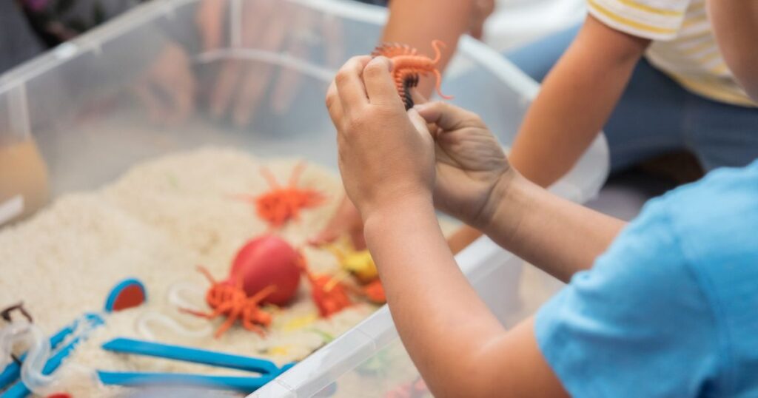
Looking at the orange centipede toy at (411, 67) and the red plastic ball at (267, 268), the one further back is the red plastic ball.
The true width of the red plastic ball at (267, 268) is 5.3 cm.
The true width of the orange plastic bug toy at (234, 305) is 4.8 cm.
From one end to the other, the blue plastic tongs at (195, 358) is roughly 13.1 cm.
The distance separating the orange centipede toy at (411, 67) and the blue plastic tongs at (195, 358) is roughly 25.3 cm.
